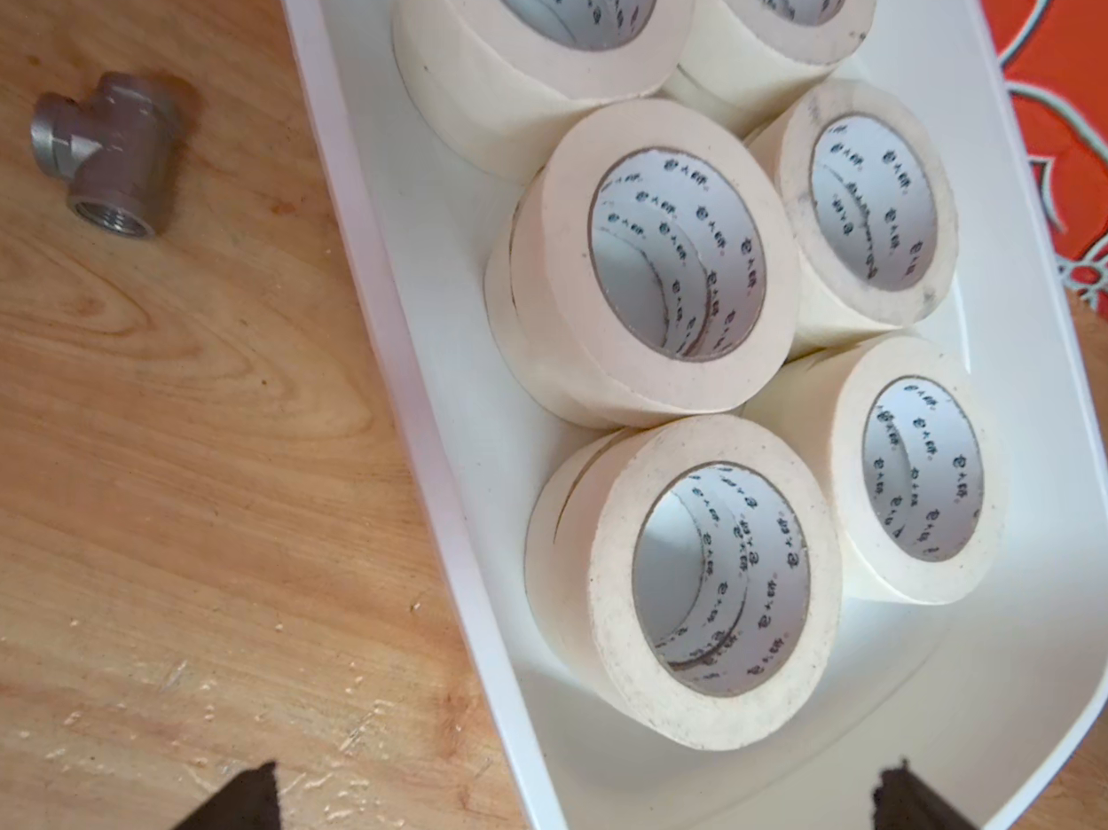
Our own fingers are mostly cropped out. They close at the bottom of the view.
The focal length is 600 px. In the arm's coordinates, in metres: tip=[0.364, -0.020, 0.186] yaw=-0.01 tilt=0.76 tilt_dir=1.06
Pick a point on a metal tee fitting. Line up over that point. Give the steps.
Metal tee fitting: at (112, 150)
Going straight down, the gripper lands at: (400, 663)
Error right in the image ≈ -0.109 m
Error up in the image ≈ 0.167 m
Image right, in the arm's axes = (cos(yaw), sin(yaw)) = (cos(-0.01), sin(-0.01)) = (1.000, -0.010)
Image up, in the arm's axes = (-sin(yaw), cos(yaw)) = (0.010, 1.000)
Move = error right * image right + error up * image up = -0.109 * (1.000, -0.010) + 0.167 * (0.010, 1.000) = (-0.107, 0.168) m
Goal = tip + move = (0.364, -0.020) + (-0.107, 0.168) = (0.257, 0.148) m
Length of the move = sqrt((-0.107)^2 + 0.168^2) = 0.199 m
Already lined up (within 0.02 m)? 0.199 >= 0.02, so no
